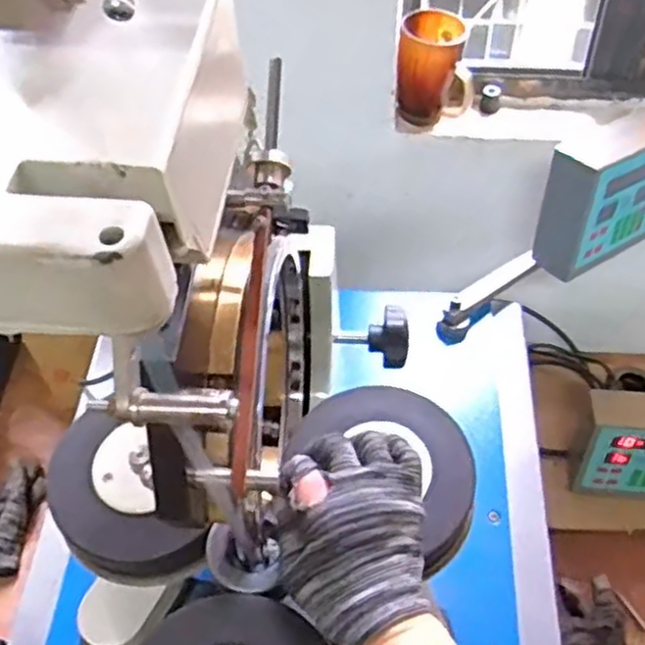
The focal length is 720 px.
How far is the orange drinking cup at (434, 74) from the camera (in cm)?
88.2
